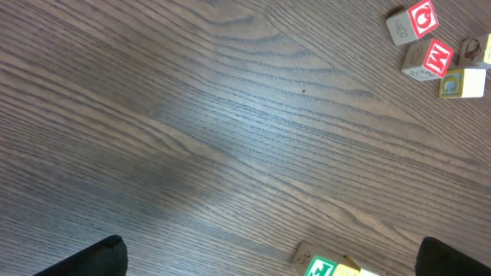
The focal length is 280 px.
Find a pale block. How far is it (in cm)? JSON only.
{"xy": [427, 61], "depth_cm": 27.3}
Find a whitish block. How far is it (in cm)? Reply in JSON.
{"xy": [464, 81], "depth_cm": 29.1}
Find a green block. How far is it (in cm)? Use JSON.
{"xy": [321, 269], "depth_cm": 27.2}
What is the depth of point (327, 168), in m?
0.292
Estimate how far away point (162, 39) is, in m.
0.230
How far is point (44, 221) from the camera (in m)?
0.223
